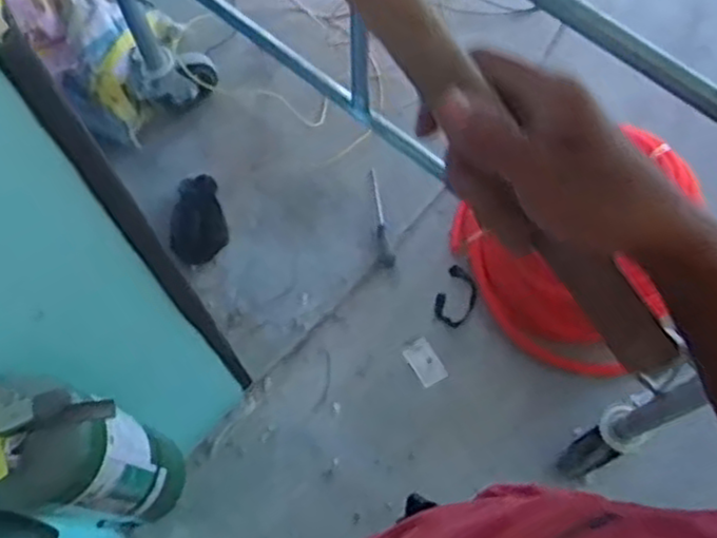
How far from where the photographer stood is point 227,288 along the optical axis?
1.554 m

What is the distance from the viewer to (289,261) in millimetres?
1623

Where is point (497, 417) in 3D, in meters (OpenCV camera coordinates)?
(0.268, 0.286, 1.477)

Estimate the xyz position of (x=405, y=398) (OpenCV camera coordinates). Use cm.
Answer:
(9.2, 25.4, 150.7)

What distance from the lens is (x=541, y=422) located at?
57.11 inches

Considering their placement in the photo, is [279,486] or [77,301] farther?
[279,486]

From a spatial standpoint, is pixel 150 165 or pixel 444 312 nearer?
pixel 444 312

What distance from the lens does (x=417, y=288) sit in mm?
1576

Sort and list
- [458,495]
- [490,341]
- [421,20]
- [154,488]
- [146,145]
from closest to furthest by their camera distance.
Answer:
1. [421,20]
2. [154,488]
3. [458,495]
4. [490,341]
5. [146,145]

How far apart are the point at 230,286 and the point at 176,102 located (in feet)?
1.427

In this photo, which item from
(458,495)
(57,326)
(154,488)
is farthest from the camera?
(458,495)

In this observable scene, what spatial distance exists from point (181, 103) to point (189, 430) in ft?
2.344

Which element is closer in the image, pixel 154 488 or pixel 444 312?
pixel 154 488

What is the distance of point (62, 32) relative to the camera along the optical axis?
1658mm

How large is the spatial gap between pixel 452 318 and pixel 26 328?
2.617 ft

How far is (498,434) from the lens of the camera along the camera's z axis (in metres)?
1.457

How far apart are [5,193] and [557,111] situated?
39.52 inches

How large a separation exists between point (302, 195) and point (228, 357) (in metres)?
0.500

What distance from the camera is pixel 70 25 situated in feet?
5.456

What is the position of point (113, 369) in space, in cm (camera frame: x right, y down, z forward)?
(-42.3, 17.4, 131.8)

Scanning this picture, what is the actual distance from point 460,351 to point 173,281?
0.756 m

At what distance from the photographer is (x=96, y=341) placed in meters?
1.280

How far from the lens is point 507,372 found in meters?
1.522
